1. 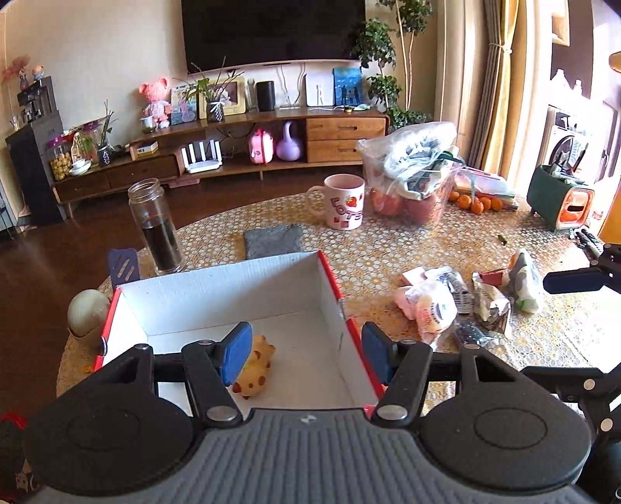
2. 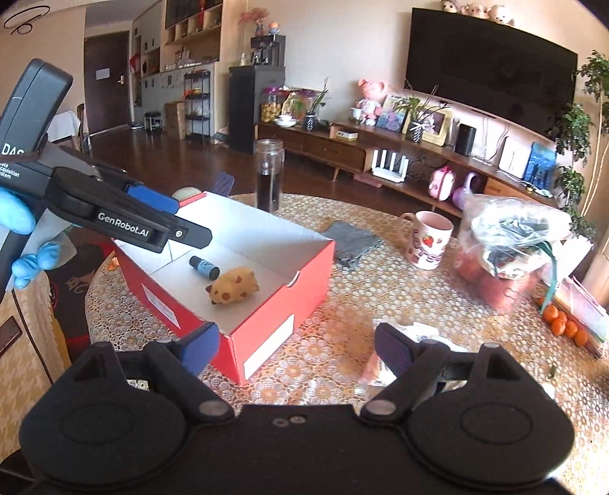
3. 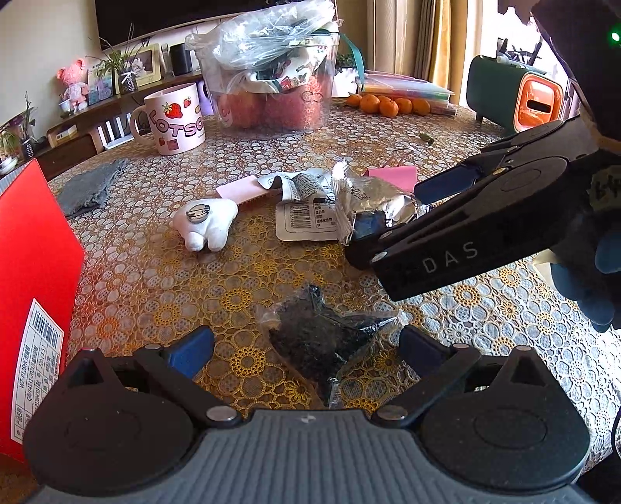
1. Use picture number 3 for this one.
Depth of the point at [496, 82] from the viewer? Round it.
about 0.4 meters
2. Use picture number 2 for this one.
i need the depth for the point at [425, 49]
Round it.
about 1.4 meters
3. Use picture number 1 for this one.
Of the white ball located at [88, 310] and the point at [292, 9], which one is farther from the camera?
the point at [292, 9]
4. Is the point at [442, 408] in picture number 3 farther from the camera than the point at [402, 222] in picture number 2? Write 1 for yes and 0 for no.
0
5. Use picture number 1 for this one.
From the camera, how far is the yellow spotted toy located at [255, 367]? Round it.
about 0.3 meters
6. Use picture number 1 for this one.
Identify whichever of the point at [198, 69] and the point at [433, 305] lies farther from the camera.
the point at [198, 69]
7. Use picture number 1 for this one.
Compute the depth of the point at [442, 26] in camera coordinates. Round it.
about 1.2 meters
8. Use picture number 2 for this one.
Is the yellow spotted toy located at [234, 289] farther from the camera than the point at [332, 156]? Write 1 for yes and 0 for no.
0
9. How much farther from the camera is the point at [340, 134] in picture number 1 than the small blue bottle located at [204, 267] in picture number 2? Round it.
1.2 meters
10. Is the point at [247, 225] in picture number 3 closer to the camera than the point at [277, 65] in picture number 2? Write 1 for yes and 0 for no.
1
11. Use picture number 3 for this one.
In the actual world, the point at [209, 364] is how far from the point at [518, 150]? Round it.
about 0.2 meters
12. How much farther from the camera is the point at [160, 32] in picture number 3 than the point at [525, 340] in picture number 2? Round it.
0.8 meters
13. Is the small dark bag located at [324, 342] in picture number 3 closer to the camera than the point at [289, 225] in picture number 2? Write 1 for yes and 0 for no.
1
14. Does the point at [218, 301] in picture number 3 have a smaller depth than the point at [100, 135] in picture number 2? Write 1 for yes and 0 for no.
1
